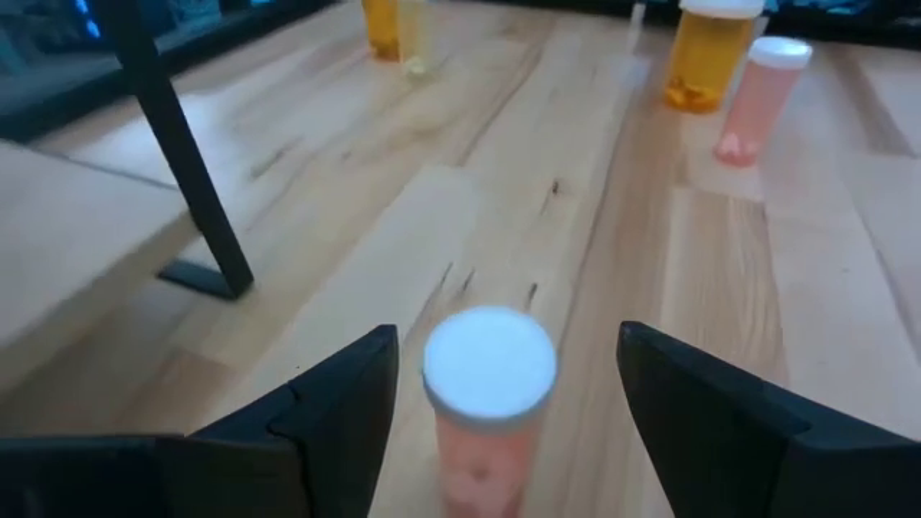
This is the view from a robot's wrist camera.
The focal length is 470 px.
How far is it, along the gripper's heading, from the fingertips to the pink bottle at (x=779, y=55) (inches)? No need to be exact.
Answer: The pink bottle at (x=779, y=55): 6 in.
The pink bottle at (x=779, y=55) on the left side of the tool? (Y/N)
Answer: N
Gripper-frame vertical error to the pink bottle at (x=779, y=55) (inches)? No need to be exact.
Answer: It's 3 in up.
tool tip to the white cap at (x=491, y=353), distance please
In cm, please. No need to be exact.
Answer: approx 2 cm
